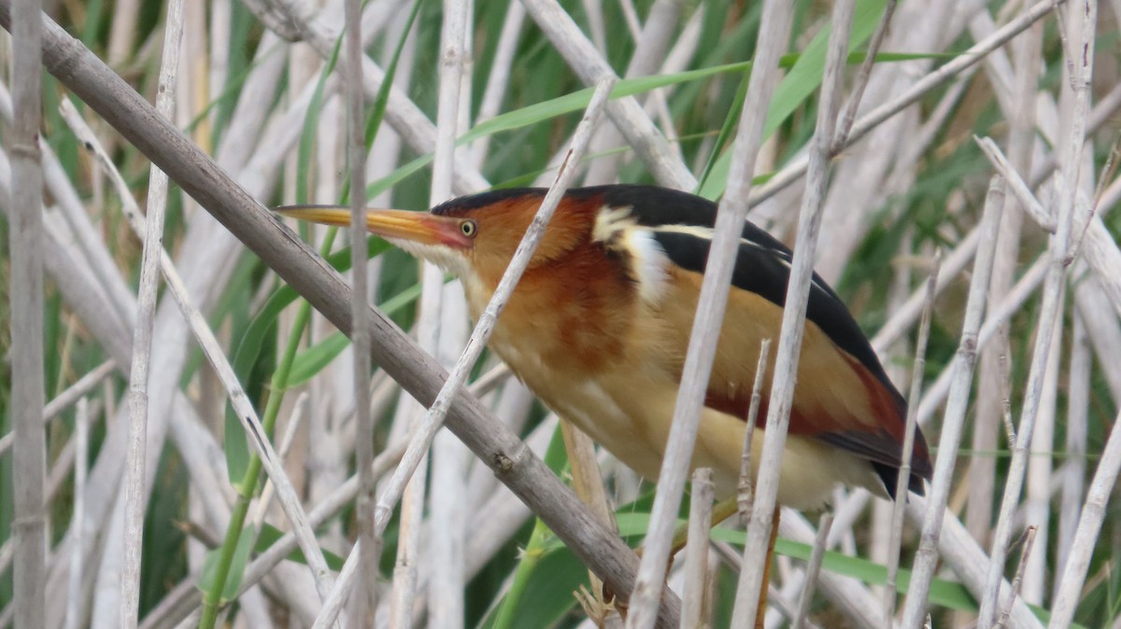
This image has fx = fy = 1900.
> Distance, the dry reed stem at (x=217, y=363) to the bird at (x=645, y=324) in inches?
I'd say 5.9 inches.
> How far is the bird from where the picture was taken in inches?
The bird sits about 25.2 inches away.
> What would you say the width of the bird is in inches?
It measures about 3.6 inches.
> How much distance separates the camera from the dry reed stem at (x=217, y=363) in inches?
The depth is 22.3 inches.
